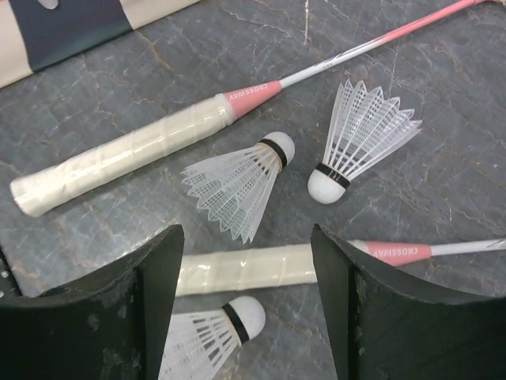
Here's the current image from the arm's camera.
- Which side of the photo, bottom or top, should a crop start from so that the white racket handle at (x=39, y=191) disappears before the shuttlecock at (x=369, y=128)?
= bottom
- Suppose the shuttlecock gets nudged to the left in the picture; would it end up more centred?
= yes
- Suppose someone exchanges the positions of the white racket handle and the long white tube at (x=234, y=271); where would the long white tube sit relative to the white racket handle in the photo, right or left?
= left
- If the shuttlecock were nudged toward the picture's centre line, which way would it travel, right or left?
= left
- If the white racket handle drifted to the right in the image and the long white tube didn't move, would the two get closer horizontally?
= yes
